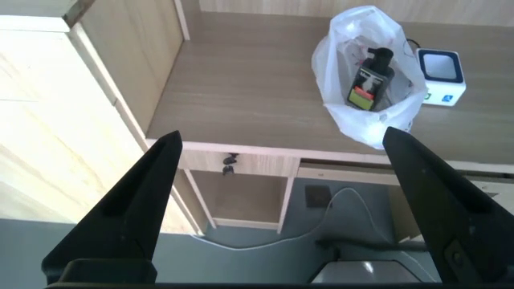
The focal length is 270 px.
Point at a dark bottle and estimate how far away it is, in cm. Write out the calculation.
Pixel: (375, 73)
Edge pixels: (357, 70), (387, 85)
Apparent span = √((387 - 357)² + (85 - 70)²) = 34 px
Physical span ≈ 6.0 cm
Depth = focal length · physical span / apparent span = 270 · 6.0 / 34 = 47.6 cm
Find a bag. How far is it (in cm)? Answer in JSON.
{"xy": [365, 29], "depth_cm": 61.2}
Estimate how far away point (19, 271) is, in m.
1.045
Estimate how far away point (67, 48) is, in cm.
33.6
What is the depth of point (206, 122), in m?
0.540
